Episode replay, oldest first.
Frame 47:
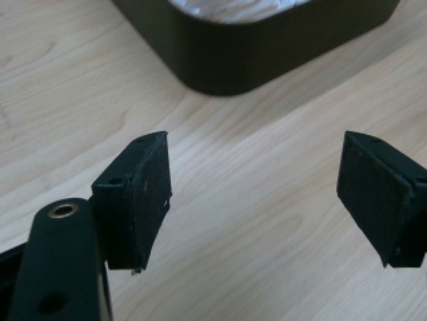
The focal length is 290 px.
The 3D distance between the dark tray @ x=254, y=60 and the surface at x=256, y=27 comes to 27 mm.
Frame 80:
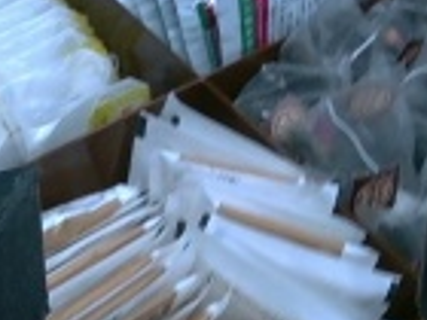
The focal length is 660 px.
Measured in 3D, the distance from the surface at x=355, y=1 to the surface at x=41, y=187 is 160 mm.
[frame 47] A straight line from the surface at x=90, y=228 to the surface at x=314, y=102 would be 198 mm long.
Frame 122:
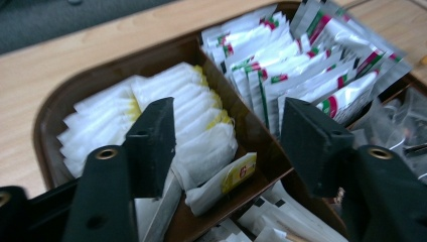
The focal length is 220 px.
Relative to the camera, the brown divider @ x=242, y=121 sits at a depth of 174 mm.
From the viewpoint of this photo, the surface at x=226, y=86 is 173 mm away.
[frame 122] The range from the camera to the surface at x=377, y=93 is 180 mm.
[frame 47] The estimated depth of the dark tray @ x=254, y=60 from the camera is 198 mm.
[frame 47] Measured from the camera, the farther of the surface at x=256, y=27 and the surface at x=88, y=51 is the surface at x=88, y=51.
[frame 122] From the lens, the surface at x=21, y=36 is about 1175 mm away.
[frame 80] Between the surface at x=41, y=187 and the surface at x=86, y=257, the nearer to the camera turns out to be the surface at x=86, y=257.
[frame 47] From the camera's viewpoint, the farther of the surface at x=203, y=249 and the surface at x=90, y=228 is the surface at x=203, y=249.
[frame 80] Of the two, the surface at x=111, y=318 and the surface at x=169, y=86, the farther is the surface at x=169, y=86.
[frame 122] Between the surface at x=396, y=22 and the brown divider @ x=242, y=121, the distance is 308 mm.
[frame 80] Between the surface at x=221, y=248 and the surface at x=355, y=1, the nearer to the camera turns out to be the surface at x=221, y=248.
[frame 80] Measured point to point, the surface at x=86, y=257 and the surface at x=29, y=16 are 139 mm apart.
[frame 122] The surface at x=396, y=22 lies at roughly 309 mm from the camera.
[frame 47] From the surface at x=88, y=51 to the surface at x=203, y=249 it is 187 mm.
